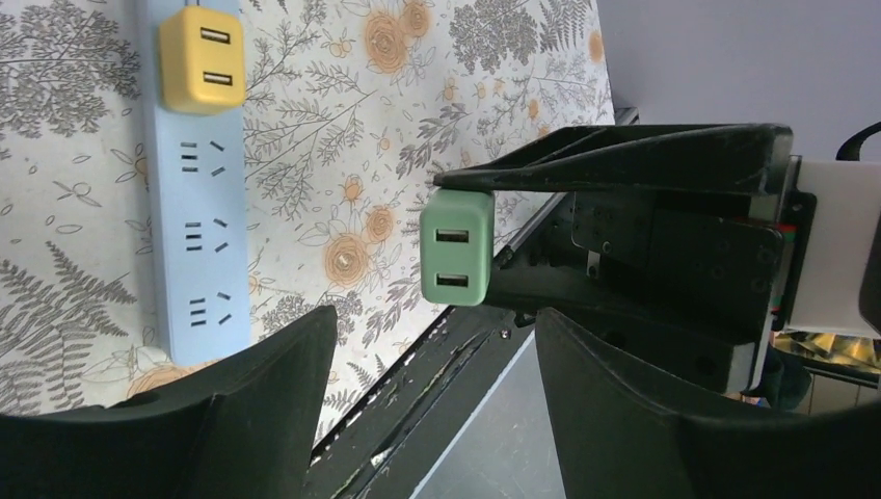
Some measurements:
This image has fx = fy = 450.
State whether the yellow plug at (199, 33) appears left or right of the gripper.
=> Left, no doubt.
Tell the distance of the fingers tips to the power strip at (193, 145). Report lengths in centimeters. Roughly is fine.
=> Close to 17 cm.
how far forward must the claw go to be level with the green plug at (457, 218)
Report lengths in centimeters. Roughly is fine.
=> Still 3 cm.
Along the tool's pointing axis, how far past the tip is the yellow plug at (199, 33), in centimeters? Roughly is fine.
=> Something like 11 cm.
